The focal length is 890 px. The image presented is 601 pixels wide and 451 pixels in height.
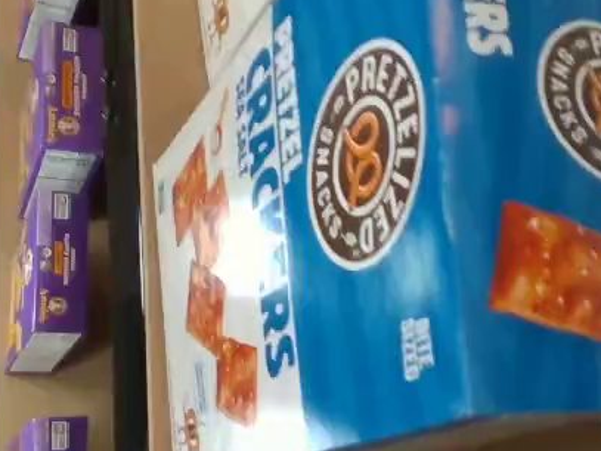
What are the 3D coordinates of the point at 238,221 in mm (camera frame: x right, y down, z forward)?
(-20, -1, 292)

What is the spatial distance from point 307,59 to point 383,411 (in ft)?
0.346

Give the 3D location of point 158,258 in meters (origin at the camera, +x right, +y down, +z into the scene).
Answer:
(-0.060, 0.014, 0.381)

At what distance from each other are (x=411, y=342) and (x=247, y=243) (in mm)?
101

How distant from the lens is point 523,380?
0.173 meters

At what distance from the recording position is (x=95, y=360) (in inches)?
39.48

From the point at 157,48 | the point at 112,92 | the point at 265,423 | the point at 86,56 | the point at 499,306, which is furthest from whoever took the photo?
the point at 86,56

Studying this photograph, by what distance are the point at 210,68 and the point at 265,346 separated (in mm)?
191

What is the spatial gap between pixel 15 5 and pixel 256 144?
3.107ft

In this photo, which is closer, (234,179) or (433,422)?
(433,422)

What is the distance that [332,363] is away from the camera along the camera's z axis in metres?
0.226

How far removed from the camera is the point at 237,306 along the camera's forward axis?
0.945ft

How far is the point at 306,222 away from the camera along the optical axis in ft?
0.809

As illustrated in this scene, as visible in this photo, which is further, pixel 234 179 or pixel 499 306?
pixel 234 179

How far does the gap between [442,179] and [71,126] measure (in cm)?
73.7

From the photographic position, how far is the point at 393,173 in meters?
0.208

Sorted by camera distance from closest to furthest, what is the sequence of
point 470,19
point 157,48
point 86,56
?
1. point 470,19
2. point 157,48
3. point 86,56

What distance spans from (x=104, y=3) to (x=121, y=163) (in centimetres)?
9.6

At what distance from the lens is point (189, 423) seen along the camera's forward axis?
1.090ft

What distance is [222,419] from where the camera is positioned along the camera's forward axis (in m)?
0.299

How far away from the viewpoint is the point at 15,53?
1103mm

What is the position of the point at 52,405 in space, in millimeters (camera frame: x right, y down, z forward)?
(-270, 196, 967)

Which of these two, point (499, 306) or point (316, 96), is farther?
point (316, 96)
